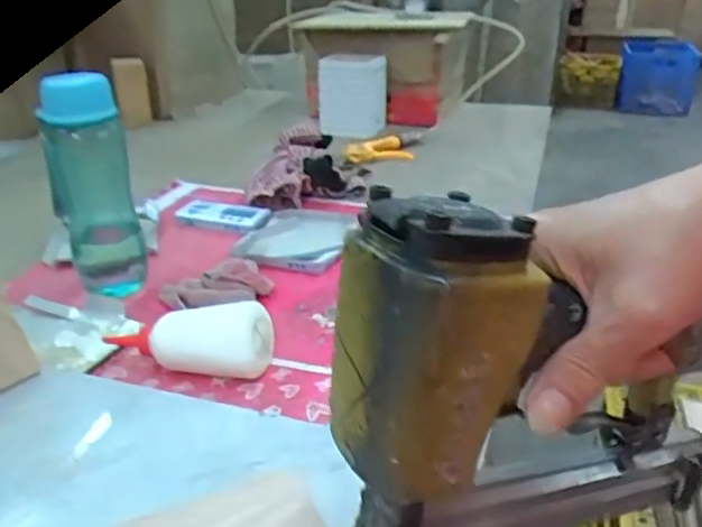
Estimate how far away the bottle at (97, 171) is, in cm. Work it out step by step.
Edge pixels: (70, 72), (115, 297)
Physical span ≈ 24.8 cm
Span in pixels = √((115 − 70)² + (297 − 72)²) = 229 px
Focal length ≈ 640 px
Distance from the camera = focal length × physical span / span in pixels = 640 × 24.8 / 229 = 69.3 cm
